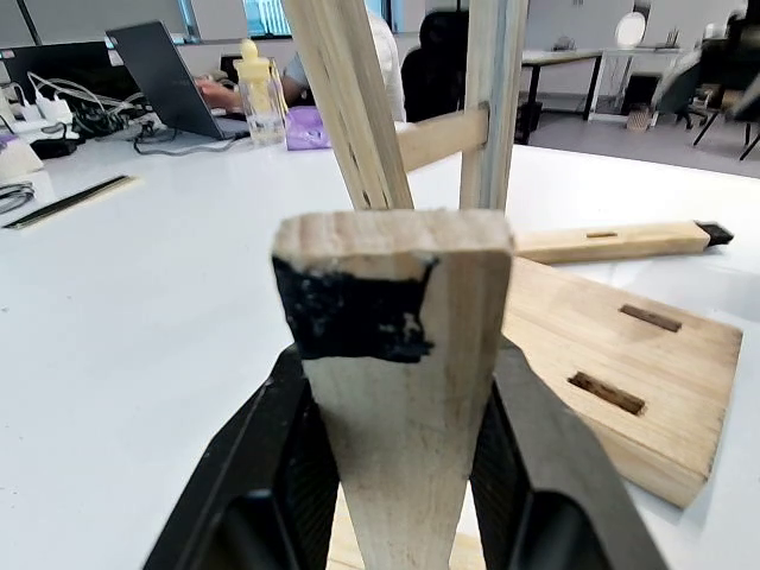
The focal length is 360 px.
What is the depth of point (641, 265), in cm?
34.6
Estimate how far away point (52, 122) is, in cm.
96.0
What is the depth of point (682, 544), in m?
0.16
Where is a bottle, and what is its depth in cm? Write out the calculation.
Position in the image: (259, 83)
Edges: (241, 95), (280, 87)
Size in pixels = √((280 − 241)² + (95 − 87)²) = 40 px
Physical size ≈ 8.2 cm
Depth = focal length × physical size / size in pixels = 360 × 8.2 / 40 = 73.8 cm
